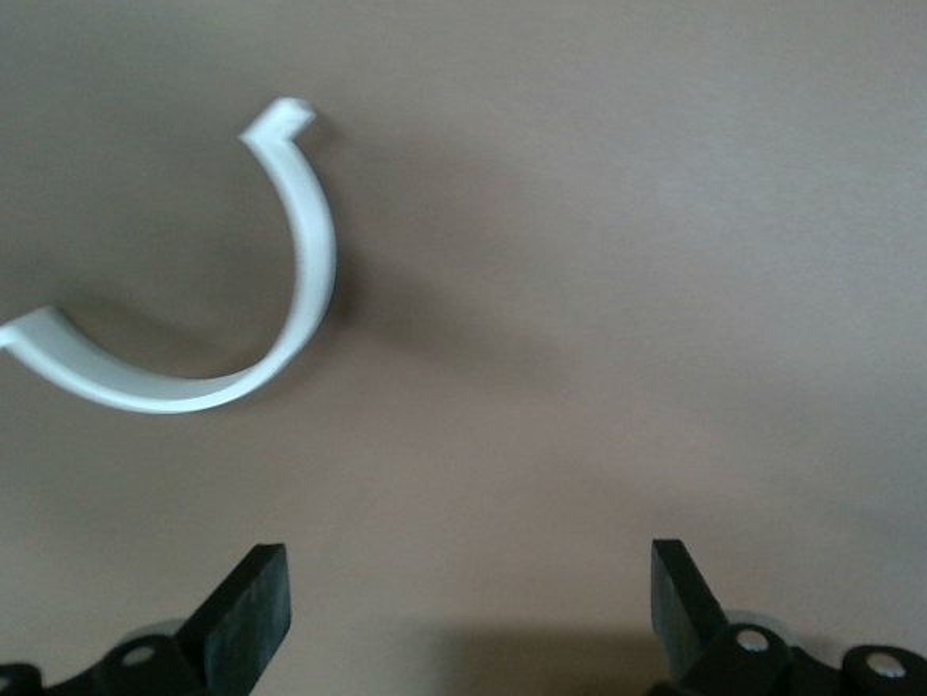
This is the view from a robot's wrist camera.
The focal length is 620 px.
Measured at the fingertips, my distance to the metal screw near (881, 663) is 98mm.
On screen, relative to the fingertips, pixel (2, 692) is lower.
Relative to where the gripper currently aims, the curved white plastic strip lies 221mm left and 42mm up.
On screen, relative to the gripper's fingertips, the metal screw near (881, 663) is lower.
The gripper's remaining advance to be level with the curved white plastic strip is 138mm.
